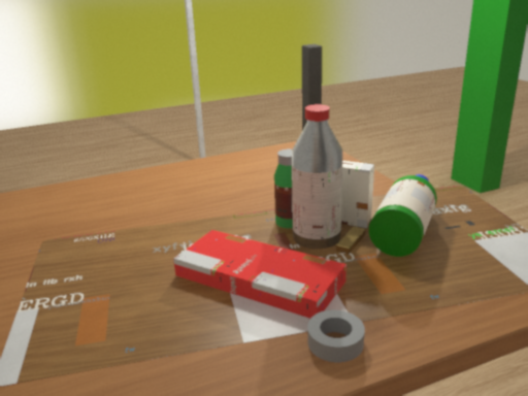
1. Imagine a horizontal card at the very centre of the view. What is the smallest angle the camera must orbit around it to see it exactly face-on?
65°
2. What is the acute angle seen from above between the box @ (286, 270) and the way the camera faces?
59°
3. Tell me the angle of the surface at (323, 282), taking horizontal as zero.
1°
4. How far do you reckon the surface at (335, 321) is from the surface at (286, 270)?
9 centimeters
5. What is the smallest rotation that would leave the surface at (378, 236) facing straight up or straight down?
90°
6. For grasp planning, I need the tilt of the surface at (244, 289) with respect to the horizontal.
90°
